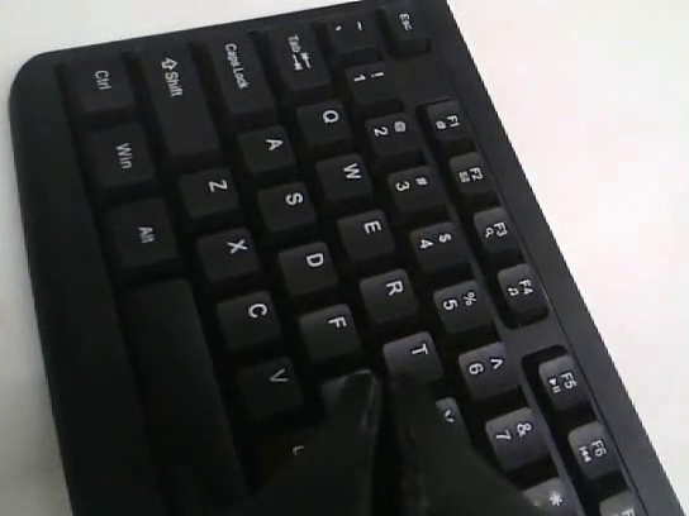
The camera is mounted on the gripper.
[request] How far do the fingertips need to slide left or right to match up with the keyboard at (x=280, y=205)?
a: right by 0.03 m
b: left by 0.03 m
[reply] b
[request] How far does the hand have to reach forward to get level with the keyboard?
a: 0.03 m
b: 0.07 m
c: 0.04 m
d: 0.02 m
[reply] b
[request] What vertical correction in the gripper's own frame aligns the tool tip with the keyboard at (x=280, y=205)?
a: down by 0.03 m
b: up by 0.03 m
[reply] b
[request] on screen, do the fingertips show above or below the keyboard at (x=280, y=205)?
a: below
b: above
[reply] a
